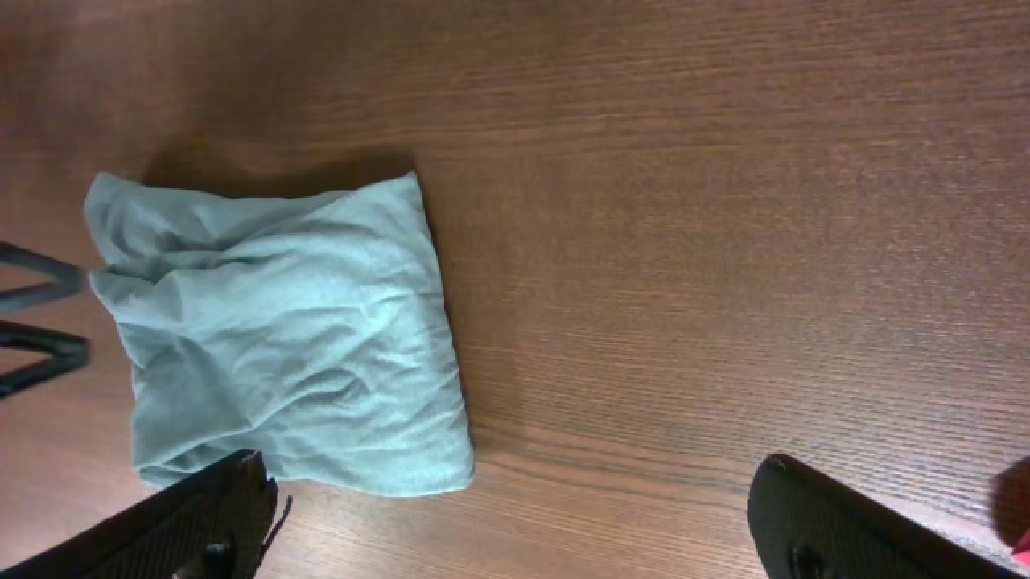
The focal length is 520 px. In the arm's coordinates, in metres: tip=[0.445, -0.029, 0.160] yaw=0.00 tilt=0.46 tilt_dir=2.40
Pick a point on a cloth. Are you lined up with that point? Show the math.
Cloth: pixel (269, 296)
Going straight down, the gripper lands at: (631, 320)
Error right in the picture ≈ -0.180 m
Error up in the picture ≈ 0.007 m
Picture right, in the arm's axes = (cos(yaw), sin(yaw)) = (cos(0.00), sin(0.00)) = (1.000, 0.000)
Picture up, in the arm's axes = (-sin(yaw), cos(yaw)) = (0.000, 1.000)
Move = error right × picture right + error up × picture up = -0.180 × (1.000, 0.000) + 0.007 × (0.000, 1.000) = (-0.180, 0.007) m
Target = tip + move = (0.445, -0.029) + (-0.180, 0.007) = (0.265, -0.022) m
Length of the move = √((-0.180)² + 0.007²) = 0.180 m
Lined up (within 0.02 m)? 0.180 ≥ 0.02, so no
